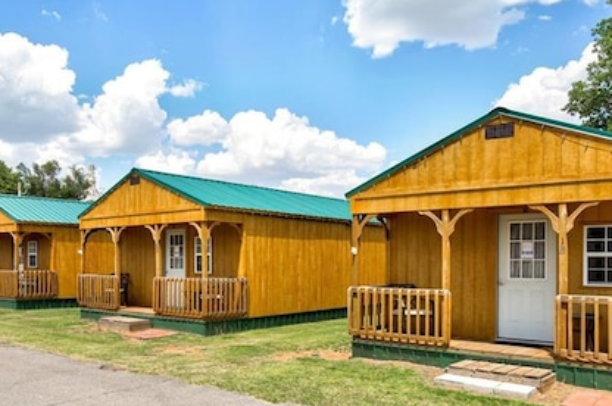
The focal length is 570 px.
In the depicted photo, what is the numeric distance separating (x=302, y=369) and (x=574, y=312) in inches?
162

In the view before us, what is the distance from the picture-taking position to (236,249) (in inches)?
552

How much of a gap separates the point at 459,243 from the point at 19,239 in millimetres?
15966

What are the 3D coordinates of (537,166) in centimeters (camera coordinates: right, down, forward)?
(326, -50, 818)

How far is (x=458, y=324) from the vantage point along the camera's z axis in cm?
977

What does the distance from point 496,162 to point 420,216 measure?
2050mm

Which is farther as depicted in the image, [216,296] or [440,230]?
[216,296]

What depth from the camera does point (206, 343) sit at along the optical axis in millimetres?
11371

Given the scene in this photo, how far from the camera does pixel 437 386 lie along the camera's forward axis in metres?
7.41

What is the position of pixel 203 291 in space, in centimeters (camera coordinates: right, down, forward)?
(-228, 199, 1260)

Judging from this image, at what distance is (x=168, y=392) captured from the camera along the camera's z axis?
23.6ft

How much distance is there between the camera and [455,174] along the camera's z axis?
29.3ft

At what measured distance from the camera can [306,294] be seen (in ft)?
50.0

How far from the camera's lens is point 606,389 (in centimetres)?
722

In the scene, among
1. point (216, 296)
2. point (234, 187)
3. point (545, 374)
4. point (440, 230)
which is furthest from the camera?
point (234, 187)

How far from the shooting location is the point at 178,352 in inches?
404

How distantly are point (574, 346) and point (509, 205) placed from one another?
2.28 metres

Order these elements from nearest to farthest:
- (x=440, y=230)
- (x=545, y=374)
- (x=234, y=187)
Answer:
(x=545, y=374) → (x=440, y=230) → (x=234, y=187)

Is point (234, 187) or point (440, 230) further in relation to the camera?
point (234, 187)

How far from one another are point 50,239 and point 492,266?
634 inches

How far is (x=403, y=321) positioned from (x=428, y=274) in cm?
96

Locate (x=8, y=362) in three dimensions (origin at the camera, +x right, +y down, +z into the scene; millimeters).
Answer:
(-4908, 2632, 9193)
